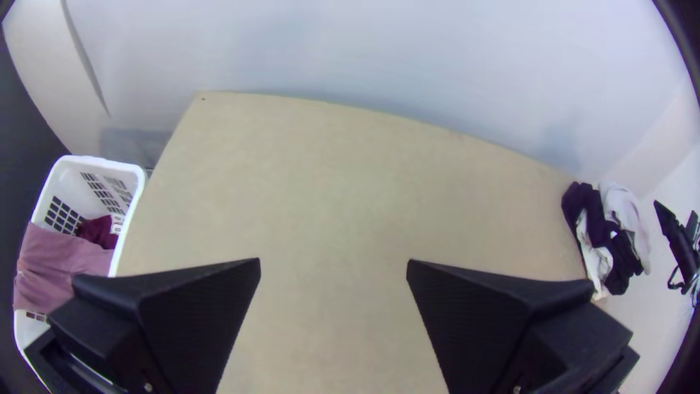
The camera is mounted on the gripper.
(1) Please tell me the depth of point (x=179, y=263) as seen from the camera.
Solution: 31.6 centimeters
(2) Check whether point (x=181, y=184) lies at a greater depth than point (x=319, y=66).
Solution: nope
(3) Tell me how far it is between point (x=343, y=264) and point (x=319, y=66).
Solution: 37.1 centimeters
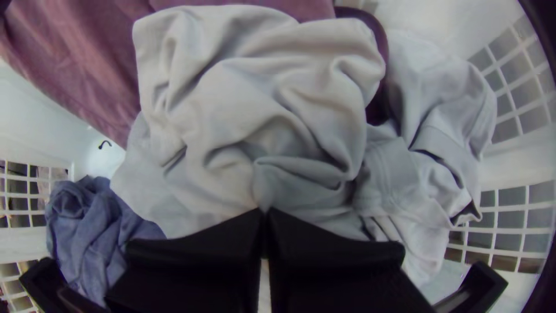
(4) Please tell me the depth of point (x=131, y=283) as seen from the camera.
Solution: 3.2 centimeters
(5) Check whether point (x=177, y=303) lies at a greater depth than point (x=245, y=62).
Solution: nope
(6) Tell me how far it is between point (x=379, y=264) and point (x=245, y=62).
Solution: 9.3 centimeters
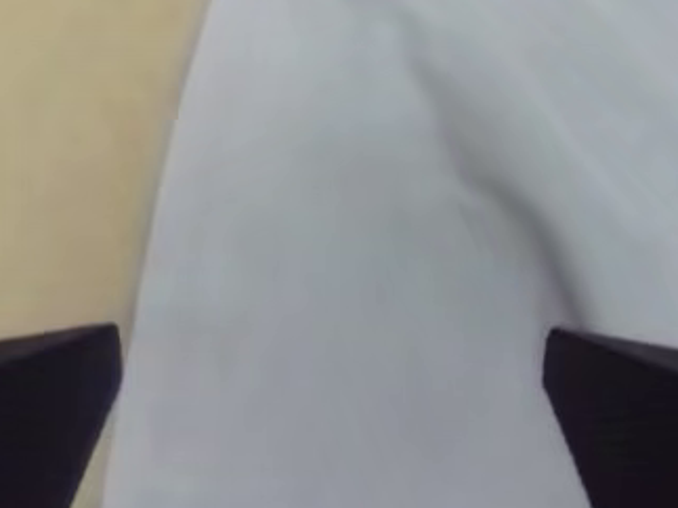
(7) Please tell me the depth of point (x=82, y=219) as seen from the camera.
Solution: 23.6 centimeters
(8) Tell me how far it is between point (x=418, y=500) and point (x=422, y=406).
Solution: 3.6 centimeters
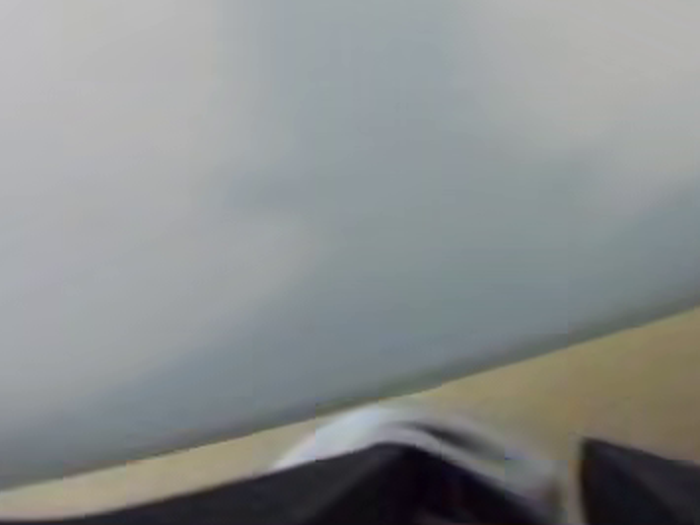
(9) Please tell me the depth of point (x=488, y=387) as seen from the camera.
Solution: 30.4 centimeters
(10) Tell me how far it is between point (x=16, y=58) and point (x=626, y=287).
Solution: 33.3 centimeters
